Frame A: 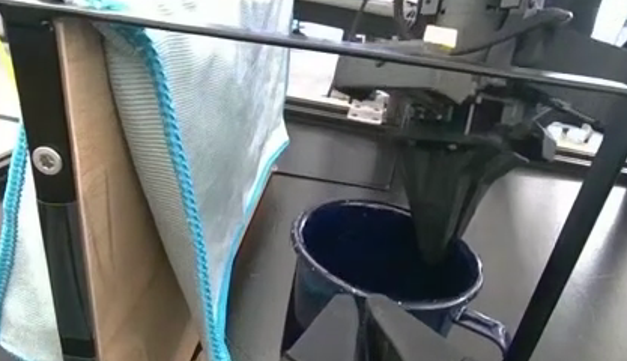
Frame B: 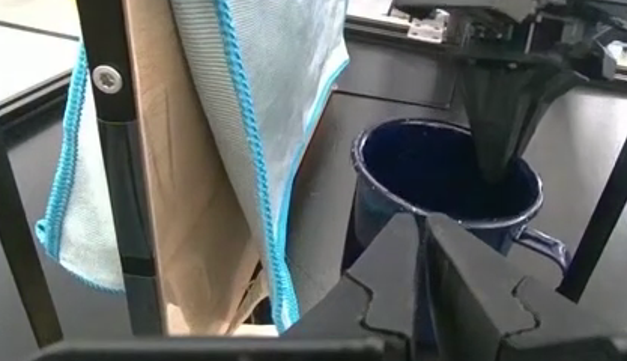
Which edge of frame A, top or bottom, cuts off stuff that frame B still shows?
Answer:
Bottom.
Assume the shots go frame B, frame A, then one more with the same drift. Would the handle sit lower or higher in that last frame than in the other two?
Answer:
Lower.
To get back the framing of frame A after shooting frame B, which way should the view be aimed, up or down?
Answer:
Up.
